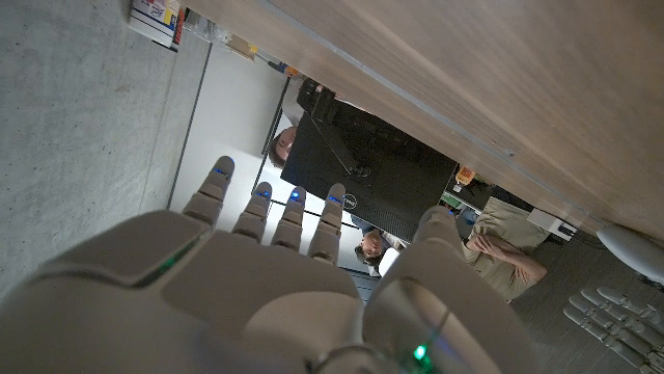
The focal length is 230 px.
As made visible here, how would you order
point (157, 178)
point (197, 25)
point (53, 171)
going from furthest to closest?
1. point (157, 178)
2. point (197, 25)
3. point (53, 171)

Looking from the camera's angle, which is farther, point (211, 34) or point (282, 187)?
point (282, 187)

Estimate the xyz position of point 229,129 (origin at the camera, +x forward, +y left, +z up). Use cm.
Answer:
(198.0, 84.2, 50.3)

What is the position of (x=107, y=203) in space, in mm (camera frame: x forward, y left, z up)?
(928, 888, -39)

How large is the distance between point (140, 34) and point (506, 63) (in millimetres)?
1066

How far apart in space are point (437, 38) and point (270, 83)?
2.019 metres

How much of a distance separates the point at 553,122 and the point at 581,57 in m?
0.075

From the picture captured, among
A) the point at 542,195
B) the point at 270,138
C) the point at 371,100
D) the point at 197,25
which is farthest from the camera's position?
the point at 270,138

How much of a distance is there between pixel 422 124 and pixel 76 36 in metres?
0.756

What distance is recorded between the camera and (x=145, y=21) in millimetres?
674

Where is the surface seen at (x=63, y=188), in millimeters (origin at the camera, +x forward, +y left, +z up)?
(638, 731, 10)

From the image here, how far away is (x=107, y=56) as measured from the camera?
0.638m

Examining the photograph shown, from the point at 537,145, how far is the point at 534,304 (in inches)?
73.32

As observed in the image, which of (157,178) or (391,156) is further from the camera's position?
(157,178)

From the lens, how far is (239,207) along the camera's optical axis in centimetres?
224.1

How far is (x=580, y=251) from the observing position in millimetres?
1339

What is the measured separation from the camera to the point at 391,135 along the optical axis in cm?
87.6

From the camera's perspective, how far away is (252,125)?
198.9 cm

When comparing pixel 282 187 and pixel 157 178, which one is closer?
pixel 157 178

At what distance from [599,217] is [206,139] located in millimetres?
2239

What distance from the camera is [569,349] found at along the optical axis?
4.249ft

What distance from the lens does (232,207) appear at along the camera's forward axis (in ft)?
7.321

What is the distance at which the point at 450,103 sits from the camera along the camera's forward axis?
0.640ft
